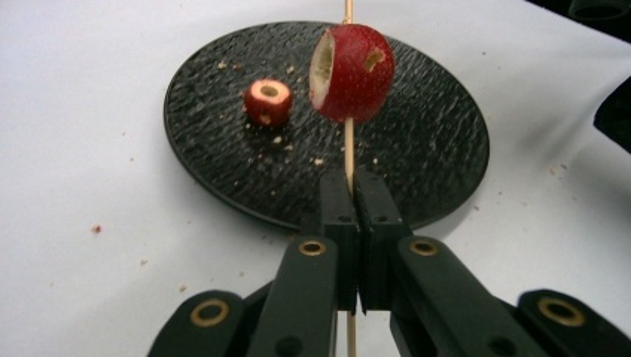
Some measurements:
> Can the camera see the black plate right now?
yep
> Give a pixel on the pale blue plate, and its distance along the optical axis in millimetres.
This image doesn't seem to have a pale blue plate in it.
> From where this photo was taken, how far away is the spot at (563, 167)?
232 mm
> Which is further into the scene, the spot at (383, 127) or the spot at (26, 307)?
the spot at (383, 127)
